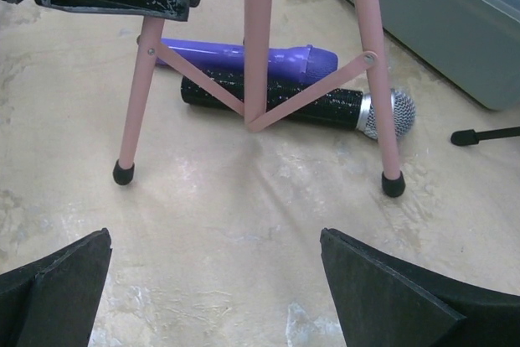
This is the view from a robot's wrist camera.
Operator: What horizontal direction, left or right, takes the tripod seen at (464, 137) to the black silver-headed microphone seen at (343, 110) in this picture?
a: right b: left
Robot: b: left
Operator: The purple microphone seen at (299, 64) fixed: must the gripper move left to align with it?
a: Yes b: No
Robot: b: No
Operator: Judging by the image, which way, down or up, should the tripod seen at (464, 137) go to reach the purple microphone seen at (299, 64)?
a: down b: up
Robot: b: up
